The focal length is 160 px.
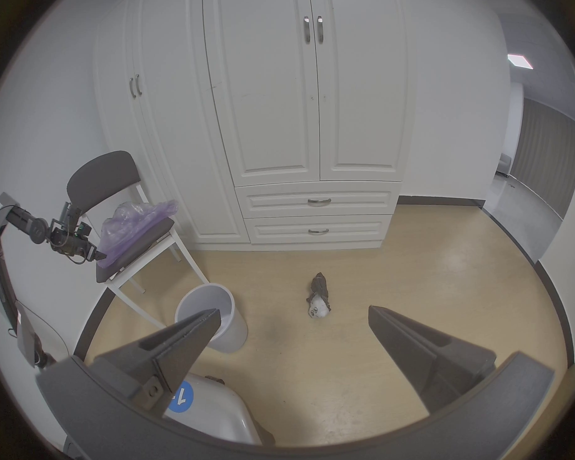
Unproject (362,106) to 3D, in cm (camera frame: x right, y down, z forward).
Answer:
(28.0, -46.2, 48.1)

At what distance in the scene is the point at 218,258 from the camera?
100.0cm

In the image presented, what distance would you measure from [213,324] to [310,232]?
2.674ft

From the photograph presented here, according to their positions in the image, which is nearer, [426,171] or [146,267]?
[146,267]

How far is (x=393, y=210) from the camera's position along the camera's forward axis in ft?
2.436

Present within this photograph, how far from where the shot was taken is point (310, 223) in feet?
2.756

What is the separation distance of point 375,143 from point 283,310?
828 mm

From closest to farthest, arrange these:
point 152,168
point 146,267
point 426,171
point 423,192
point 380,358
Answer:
point 380,358 → point 152,168 → point 146,267 → point 426,171 → point 423,192

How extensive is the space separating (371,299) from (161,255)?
143.6cm

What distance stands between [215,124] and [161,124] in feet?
0.947

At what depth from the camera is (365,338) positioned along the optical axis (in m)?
0.551

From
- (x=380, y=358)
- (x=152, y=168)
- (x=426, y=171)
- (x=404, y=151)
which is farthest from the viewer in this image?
(x=426, y=171)

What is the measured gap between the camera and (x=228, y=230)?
0.916m

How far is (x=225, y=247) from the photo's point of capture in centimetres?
102.1

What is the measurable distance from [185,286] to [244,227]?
1.660 feet

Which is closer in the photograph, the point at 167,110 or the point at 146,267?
the point at 167,110

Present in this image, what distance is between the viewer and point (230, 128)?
1.867 ft

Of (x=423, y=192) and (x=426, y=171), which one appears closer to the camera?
(x=426, y=171)

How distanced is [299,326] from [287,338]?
0.235 feet

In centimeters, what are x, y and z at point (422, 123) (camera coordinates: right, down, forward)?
(102.8, -81.3, 86.5)

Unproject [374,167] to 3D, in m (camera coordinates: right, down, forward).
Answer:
(0.377, -0.271, 0.628)

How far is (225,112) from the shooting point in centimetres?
53.0

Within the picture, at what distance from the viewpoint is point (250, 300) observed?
0.755 metres
